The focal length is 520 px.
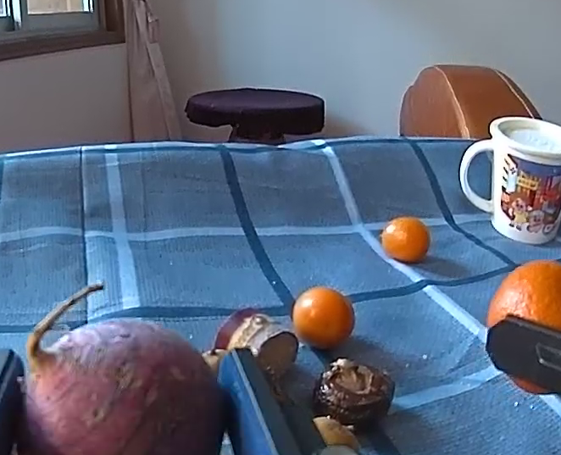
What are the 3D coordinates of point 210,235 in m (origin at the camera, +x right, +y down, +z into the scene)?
(-0.054, 0.007, 0.400)

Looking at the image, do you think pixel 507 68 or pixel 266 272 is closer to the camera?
pixel 266 272

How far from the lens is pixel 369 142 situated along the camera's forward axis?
51.8 cm

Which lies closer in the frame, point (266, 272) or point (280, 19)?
point (266, 272)

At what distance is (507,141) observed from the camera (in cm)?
43.5

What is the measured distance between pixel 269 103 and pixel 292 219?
5.790 feet

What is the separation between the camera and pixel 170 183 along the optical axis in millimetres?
431

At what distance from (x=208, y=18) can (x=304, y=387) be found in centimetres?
248.6

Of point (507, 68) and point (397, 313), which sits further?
point (507, 68)

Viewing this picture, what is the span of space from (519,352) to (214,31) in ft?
8.42

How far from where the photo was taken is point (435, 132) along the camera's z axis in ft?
5.16

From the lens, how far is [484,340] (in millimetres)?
298

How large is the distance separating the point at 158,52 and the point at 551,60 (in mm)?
1977

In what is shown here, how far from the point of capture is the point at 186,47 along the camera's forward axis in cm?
251.5

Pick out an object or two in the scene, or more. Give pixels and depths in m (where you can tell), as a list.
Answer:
- small orange (323, 315): 0.284 m
- curled stem (33, 348)
- desk (136, 208): 0.407 m
- large orange (546, 318): 0.152 m
- lidded mug (520, 178): 0.437 m

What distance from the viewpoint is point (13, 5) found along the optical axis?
1558mm

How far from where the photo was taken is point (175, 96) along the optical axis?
2598 millimetres

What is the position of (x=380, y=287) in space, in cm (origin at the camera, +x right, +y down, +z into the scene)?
(7.3, 4.1, 36.2)
